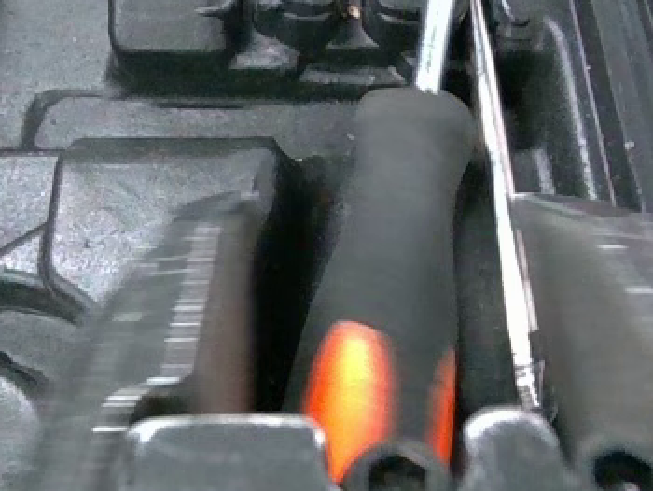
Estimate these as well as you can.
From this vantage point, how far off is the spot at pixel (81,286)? The spot at pixel (81,286) sits about 11.2 cm away.
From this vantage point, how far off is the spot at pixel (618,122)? The spot at pixel (618,122) sits about 12.4 cm away.
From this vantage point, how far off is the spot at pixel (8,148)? The spot at pixel (8,148) sits about 13.2 cm away.
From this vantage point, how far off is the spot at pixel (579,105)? The spot at pixel (579,105) sits about 12.9 cm away.
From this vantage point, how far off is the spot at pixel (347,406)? The spot at pixel (347,406) sits about 7.3 cm away.
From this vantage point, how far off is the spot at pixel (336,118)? The spot at pixel (336,118) sits about 14.2 cm away.
